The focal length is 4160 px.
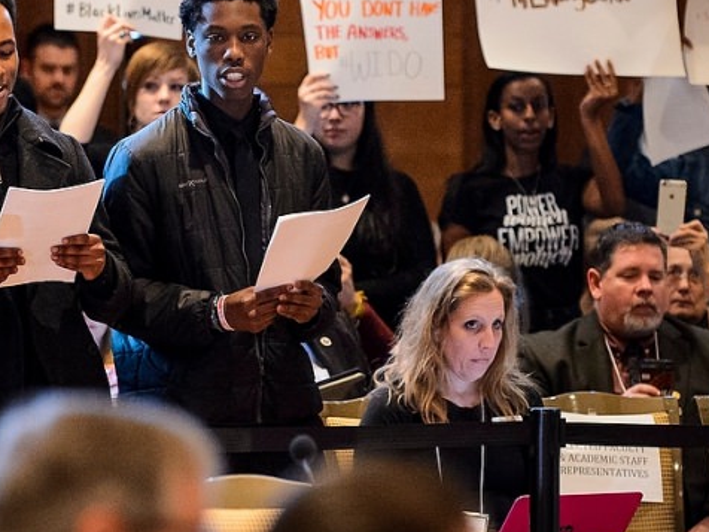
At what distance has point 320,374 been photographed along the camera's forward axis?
12049mm

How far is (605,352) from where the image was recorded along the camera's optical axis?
1216cm

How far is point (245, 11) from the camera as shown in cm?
974

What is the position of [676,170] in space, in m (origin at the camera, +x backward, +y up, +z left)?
(-15.03, 0.34, -1.16)

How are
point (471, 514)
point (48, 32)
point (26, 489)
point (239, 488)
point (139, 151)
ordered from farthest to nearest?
1. point (48, 32)
2. point (139, 151)
3. point (239, 488)
4. point (471, 514)
5. point (26, 489)

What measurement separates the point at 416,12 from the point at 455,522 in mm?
10574

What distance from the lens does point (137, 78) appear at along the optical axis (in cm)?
1234

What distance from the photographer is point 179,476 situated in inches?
145

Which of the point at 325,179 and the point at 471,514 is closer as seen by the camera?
the point at 471,514

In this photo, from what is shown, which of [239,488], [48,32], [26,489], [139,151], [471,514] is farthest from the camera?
[48,32]

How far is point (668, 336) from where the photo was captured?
1254 centimetres

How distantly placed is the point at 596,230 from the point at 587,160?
81 cm

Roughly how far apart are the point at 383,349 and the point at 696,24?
2416mm

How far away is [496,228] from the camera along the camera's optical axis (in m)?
13.8

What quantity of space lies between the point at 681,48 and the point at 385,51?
1672 mm

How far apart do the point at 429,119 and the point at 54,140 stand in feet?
22.5

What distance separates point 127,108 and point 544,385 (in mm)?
2068

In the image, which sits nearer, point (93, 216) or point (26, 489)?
point (26, 489)

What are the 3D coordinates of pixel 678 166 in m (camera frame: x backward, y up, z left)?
(-15.10, 0.36, -1.17)

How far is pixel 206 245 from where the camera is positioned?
9707mm

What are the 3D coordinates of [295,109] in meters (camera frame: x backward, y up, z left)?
(-15.97, 0.60, 0.23)

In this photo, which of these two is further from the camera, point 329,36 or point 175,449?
point 329,36

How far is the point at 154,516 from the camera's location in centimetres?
365
